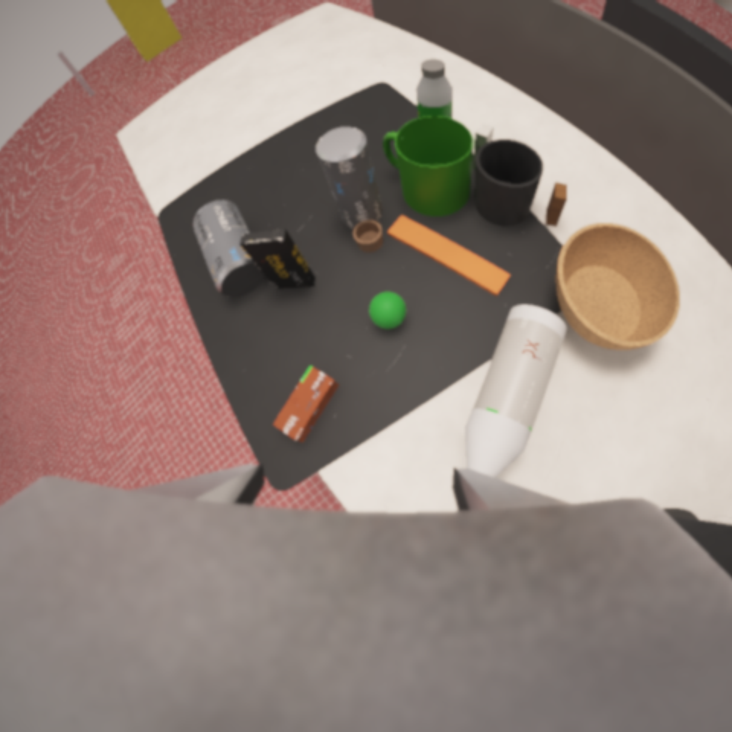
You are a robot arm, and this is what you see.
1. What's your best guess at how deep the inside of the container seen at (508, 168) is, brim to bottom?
7.4 cm.
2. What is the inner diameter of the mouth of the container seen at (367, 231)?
2.9 cm.
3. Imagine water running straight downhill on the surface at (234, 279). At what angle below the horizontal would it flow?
89°.
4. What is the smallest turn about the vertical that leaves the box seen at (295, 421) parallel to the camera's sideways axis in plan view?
57°.
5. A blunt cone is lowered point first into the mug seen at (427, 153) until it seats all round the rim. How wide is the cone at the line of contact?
8.7 cm.
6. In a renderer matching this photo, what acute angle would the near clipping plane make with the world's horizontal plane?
19°.
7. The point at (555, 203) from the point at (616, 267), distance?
10.8 cm.
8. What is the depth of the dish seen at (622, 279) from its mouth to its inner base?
6.0 cm.
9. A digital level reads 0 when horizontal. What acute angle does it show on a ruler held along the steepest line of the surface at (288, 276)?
90°.
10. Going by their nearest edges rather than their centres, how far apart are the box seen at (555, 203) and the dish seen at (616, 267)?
4.4 cm.
